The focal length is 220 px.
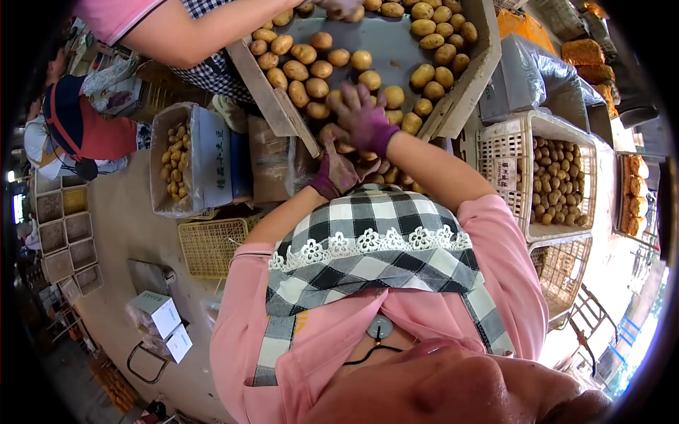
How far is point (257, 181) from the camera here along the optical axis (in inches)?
34.22

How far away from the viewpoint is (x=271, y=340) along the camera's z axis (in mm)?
163

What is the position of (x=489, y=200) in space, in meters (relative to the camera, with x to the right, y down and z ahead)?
(0.215, -0.017, 0.263)

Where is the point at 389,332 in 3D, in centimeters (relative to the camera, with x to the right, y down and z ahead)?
(4.1, 10.2, 16.2)

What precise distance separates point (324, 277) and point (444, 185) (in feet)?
0.727

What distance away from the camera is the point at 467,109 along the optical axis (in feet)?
1.136

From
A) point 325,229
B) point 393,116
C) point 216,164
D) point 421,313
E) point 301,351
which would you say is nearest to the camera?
point 301,351

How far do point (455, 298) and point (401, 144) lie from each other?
245 millimetres

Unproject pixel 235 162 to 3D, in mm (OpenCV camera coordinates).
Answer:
(-477, -225, 898)

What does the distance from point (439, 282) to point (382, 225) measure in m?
0.089

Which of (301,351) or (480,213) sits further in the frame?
(480,213)

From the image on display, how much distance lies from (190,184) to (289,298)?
2.144ft

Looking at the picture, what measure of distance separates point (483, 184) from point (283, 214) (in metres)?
0.335

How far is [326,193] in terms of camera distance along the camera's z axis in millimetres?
406

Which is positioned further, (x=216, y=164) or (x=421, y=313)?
(x=216, y=164)

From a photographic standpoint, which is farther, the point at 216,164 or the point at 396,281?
the point at 216,164

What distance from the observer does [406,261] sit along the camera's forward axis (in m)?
0.194

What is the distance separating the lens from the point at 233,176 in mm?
913

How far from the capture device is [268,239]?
342 millimetres

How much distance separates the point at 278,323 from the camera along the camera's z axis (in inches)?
6.89

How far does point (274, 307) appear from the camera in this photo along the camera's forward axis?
0.609 feet

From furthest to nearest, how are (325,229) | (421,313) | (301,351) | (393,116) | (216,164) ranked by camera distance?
(216,164) → (393,116) → (325,229) → (421,313) → (301,351)

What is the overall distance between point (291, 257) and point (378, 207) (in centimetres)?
11.7
